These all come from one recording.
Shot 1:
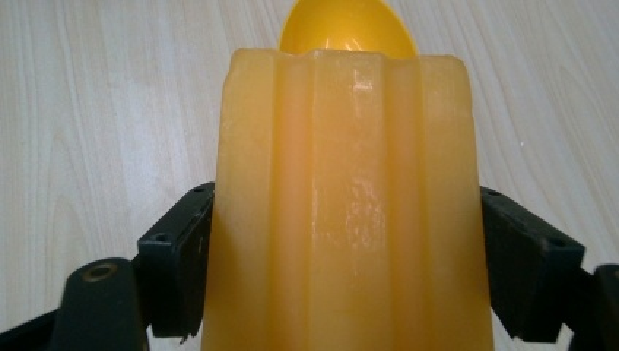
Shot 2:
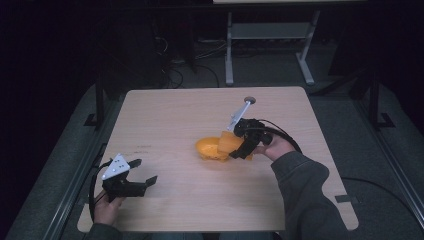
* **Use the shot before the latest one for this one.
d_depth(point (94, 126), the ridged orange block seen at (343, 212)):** 133 mm.
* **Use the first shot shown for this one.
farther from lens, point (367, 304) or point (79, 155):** Point (79, 155).
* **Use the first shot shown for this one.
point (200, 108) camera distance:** 213 mm.
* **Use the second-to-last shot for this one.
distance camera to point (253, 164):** 78 mm.
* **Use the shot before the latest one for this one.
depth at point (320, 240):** 73 mm.
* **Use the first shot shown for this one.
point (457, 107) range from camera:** 81 mm.
